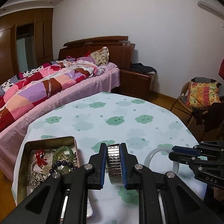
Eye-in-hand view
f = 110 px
Which of these two is further from the camera: point (38, 58), point (68, 171)? Looks like point (38, 58).
Which of these two is further from the camera: point (145, 121), point (66, 145)? Looks like point (145, 121).
Which of these two is further from the camera: point (139, 69), point (84, 136)? Looks like point (139, 69).
Estimate the true distance between point (145, 121) and point (66, 145). About 272 millimeters, straight-line.
Camera distance of point (191, 153)? Roughly 140 millimeters.
